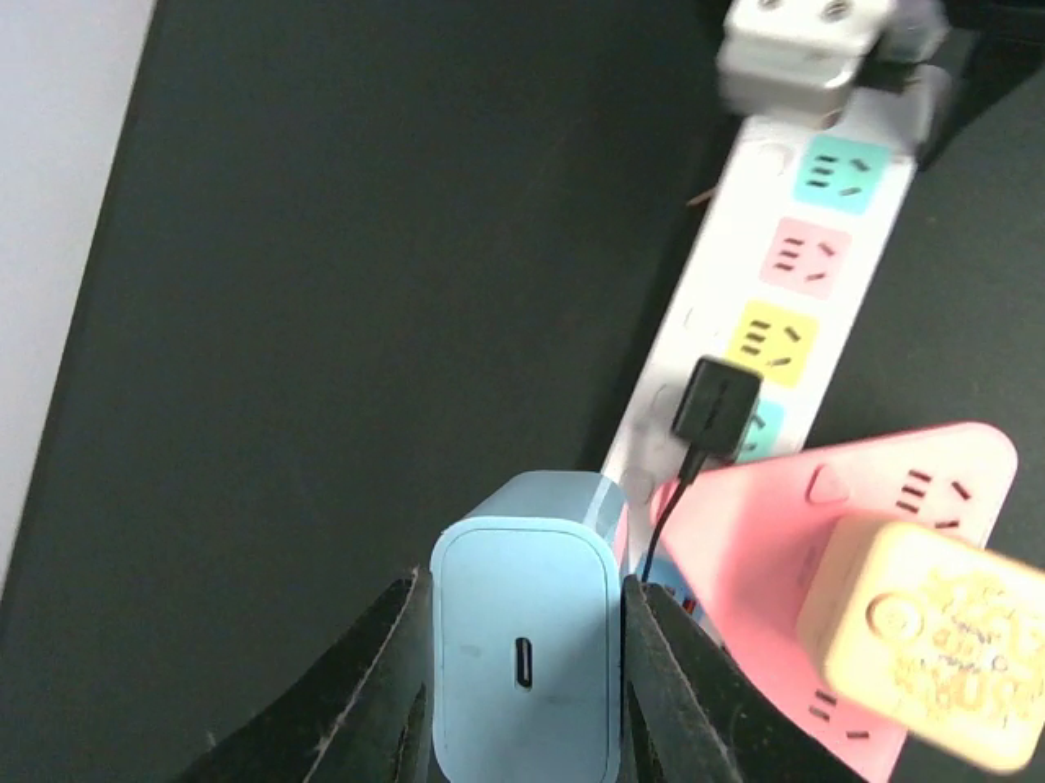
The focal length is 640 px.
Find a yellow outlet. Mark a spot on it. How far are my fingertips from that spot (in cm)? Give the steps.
Where the fingertips would meet: pixel (528, 617), depth ≈ 9.6 cm
Yellow outlet: pixel (774, 338), depth ≈ 28.6 cm
Forward = object depth - fingertip depth = 28.6 - 9.6 = 19.0 cm
Right of the fingertips ≈ 11.2 cm
Down from the fingertips ≈ -5.9 cm
Distance = sqrt(forward^2 + right^2 + down^2) = sqrt(19.0^2 + 11.2^2 + (-5.9)^2) = 22.8 cm
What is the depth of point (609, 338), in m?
0.34
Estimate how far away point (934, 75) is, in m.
0.28
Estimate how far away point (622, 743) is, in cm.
9.1
